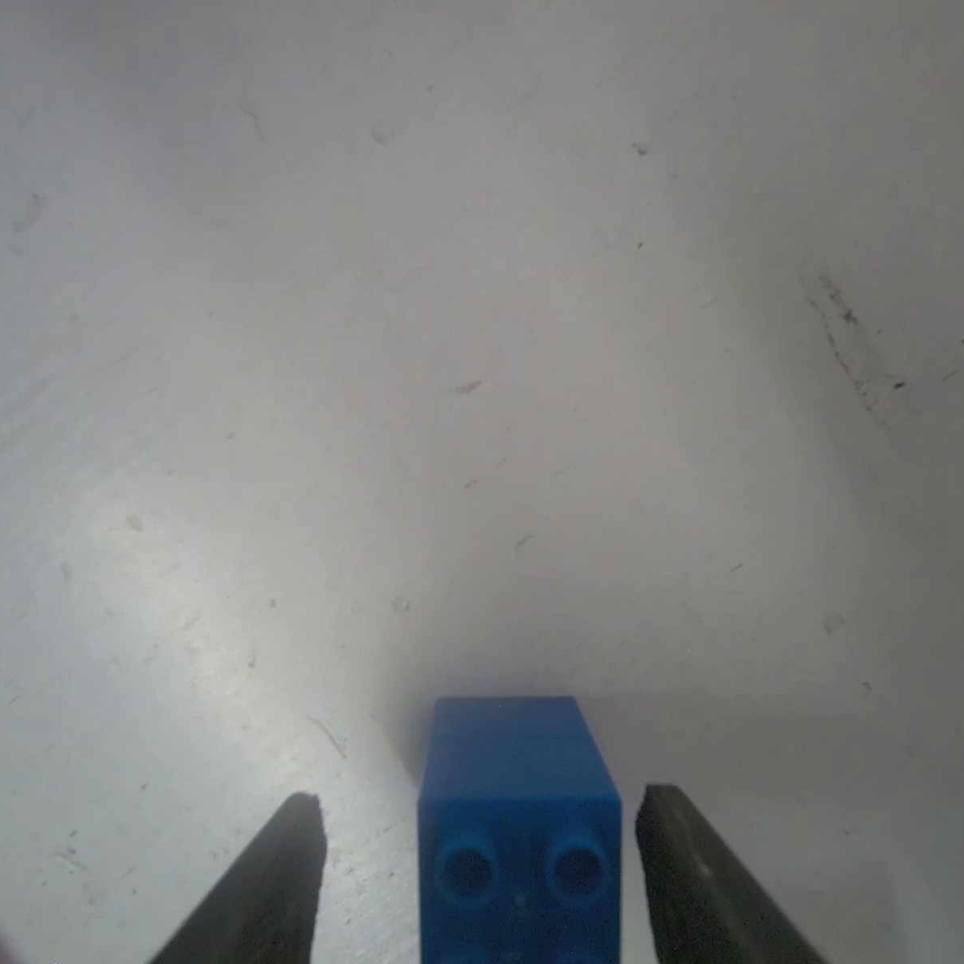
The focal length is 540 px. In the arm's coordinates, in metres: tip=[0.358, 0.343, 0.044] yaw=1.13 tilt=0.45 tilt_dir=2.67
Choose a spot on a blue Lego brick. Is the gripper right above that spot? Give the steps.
Blue Lego brick: pixel (518, 835)
Going straight down, the gripper lands at: (451, 805)
Gap right in the picture ≈ 0.010 m
Gap up in the picture ≈ 0.002 m
Picture right, in the arm's axes = (cos(yaw), sin(yaw)) = (cos(1.13), sin(1.13)) = (0.427, 0.904)
Picture up, in the arm's axes = (-sin(yaw), cos(yaw)) = (-0.904, 0.427)
Move = gap right · picture right + gap up · picture up = 0.010 · (0.427, 0.904) + 0.002 · (-0.904, 0.427) = (0.002, 0.010) m
New position = tip + move = (0.358, 0.343) + (0.002, 0.010) = (0.360, 0.353) m
Length of the move = √(0.002² + 0.010²) = 0.010 m
Lined up (within 0.02 m)? 0.010 < 0.02, so yes
